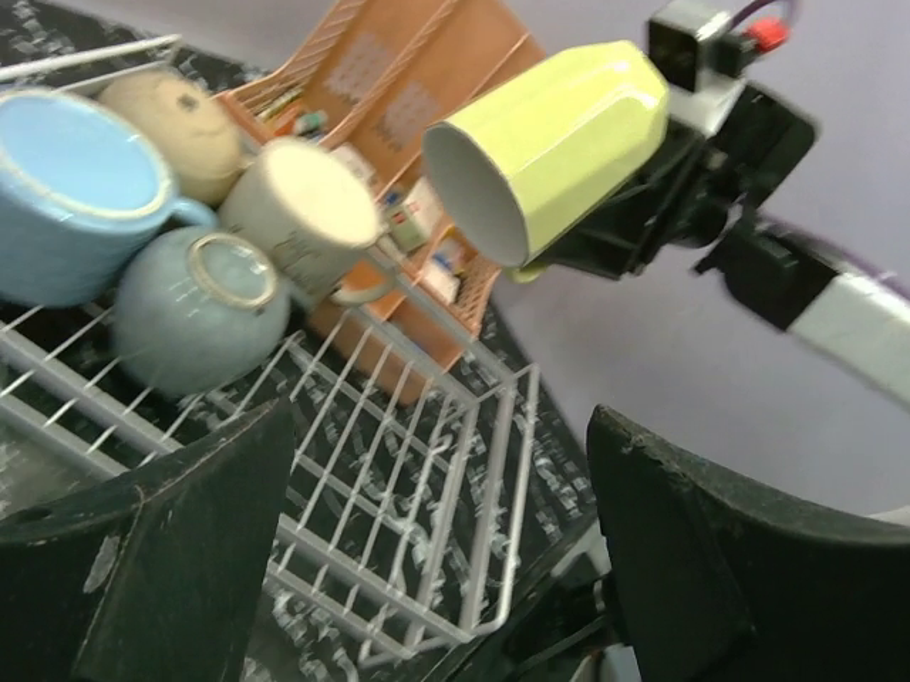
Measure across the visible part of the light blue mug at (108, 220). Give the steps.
Actual size ~ 10.2 cm
Edges: (108, 112), (108, 286)
Size in pixels = 286 - 112 = 174 px
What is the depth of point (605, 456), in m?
0.131
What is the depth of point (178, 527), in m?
0.087
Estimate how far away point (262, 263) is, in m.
0.350
